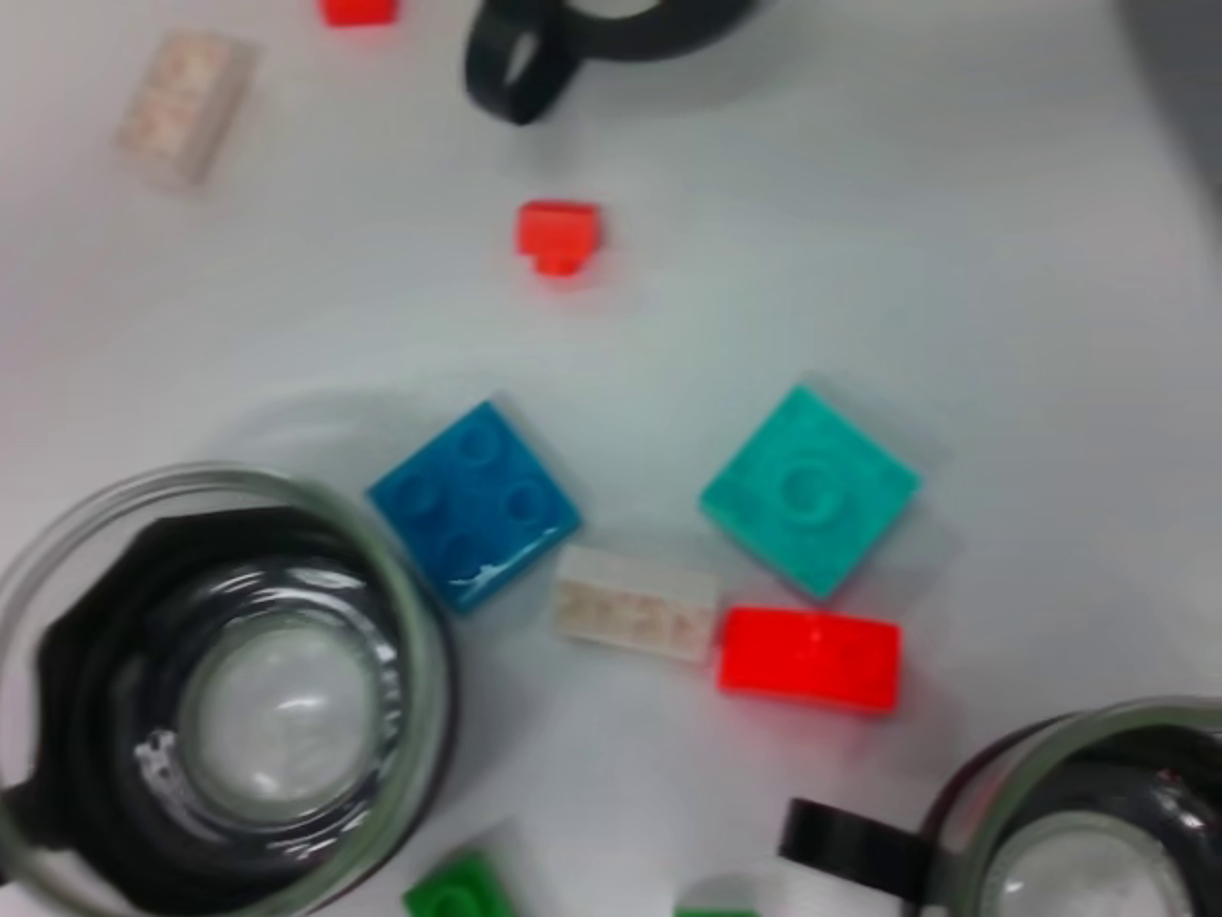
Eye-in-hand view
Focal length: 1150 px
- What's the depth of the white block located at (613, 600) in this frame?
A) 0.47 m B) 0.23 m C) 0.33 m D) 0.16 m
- B
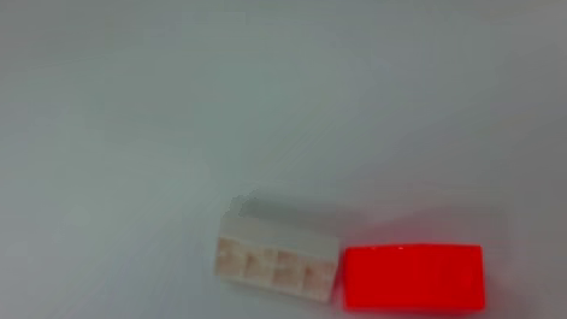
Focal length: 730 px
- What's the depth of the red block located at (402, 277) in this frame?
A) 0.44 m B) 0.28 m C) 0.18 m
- C
